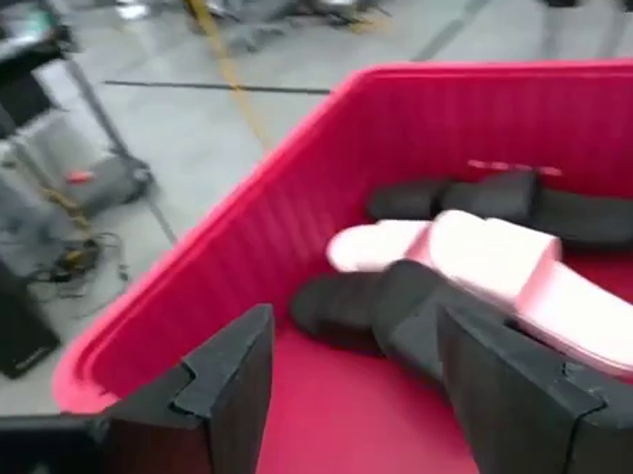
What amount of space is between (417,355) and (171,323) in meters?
0.24

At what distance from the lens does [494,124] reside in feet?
1.86

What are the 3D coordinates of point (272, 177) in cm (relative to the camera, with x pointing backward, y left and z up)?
(-54.3, 5.2, 7.1)

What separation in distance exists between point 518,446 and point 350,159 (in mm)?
620

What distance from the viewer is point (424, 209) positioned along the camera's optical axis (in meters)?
0.64

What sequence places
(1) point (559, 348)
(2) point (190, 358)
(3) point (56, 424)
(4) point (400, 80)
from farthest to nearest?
(4) point (400, 80)
(1) point (559, 348)
(2) point (190, 358)
(3) point (56, 424)

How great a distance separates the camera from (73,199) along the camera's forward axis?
2410 mm

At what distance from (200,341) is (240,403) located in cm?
44.4

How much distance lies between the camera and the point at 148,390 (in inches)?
2.49

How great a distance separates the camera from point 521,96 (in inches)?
20.88

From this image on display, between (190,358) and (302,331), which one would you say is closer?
(190,358)

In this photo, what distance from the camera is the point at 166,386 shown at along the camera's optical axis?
0.214 ft

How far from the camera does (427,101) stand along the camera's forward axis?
0.60 metres

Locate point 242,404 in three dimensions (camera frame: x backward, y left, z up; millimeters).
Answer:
(-74, 12, -28)

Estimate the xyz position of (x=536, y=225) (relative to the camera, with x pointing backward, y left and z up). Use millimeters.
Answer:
(-551, -267, 15)

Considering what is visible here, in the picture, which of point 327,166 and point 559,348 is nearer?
point 559,348

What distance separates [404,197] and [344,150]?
111 millimetres

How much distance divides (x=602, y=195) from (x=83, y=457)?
2.074 ft

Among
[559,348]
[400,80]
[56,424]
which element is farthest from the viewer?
[400,80]

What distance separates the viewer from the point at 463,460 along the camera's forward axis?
1.352ft

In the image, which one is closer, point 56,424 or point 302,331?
point 56,424

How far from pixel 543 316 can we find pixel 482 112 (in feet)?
0.84

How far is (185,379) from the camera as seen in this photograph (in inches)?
2.65
